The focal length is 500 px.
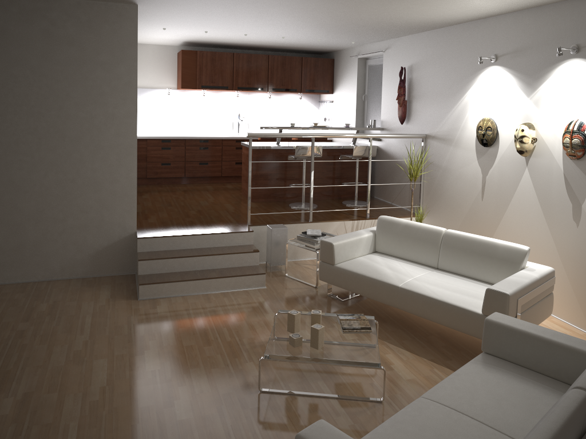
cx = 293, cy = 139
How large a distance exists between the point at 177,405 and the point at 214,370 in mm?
437

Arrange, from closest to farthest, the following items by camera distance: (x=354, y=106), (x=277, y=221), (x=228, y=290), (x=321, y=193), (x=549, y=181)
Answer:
(x=549, y=181) → (x=228, y=290) → (x=277, y=221) → (x=321, y=193) → (x=354, y=106)

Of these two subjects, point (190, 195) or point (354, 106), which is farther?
point (354, 106)

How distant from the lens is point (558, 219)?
4437 millimetres

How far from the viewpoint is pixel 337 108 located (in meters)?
8.92

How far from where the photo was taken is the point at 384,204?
710 cm

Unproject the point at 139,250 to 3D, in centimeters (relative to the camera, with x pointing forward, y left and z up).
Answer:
(505, 155, -112)

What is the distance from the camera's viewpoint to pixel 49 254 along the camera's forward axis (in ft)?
16.4

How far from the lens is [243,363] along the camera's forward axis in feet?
11.6

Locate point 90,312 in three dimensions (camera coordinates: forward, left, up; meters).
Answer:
(4.29, 1.73, -1.49)

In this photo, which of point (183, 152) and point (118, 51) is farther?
point (183, 152)

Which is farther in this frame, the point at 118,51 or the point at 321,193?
the point at 321,193

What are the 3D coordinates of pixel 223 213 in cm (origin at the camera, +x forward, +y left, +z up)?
(624, 87, -92)

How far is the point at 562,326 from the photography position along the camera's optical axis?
14.1 feet

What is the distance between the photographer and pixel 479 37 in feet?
17.8

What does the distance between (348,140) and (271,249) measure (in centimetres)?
347

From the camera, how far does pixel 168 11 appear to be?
5415 millimetres

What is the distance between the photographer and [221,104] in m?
9.09

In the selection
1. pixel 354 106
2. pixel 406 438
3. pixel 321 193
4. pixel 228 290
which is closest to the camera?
pixel 406 438

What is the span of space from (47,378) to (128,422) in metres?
0.79

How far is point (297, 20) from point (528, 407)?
446 cm

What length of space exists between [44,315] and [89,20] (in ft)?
9.08

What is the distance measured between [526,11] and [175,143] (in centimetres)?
556
